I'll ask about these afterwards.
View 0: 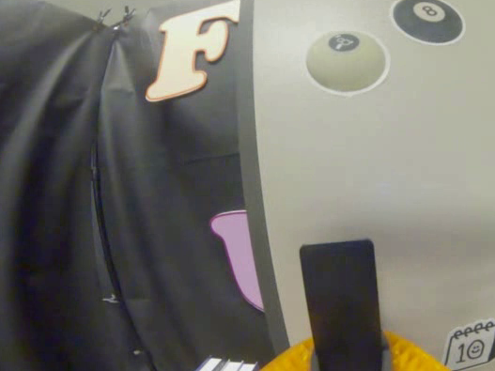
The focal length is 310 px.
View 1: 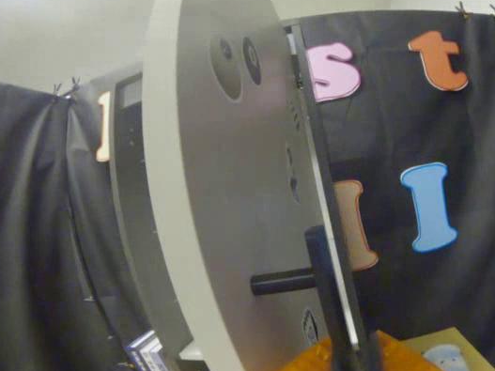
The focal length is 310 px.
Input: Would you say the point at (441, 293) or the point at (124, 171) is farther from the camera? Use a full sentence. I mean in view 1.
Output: Given the point at (441, 293) and the point at (124, 171), the farther one from the lens is the point at (441, 293).
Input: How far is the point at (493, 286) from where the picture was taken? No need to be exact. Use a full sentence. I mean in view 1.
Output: The distance between the lens and the point at (493, 286) is 0.74 m.
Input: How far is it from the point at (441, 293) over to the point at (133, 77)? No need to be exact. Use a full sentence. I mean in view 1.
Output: As the crow flies, the point at (441, 293) to the point at (133, 77) is 1.11 m.
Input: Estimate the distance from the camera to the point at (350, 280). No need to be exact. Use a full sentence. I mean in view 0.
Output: The image puts the point at (350, 280) at a depth of 0.10 m.
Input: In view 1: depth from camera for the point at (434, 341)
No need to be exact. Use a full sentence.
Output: The image puts the point at (434, 341) at a depth of 0.75 m.
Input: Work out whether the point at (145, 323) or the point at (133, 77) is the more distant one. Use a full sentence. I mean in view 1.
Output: When the point at (145, 323) and the point at (133, 77) are compared by camera distance, the farther is the point at (145, 323).
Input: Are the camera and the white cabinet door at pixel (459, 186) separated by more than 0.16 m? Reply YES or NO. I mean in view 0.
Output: NO.
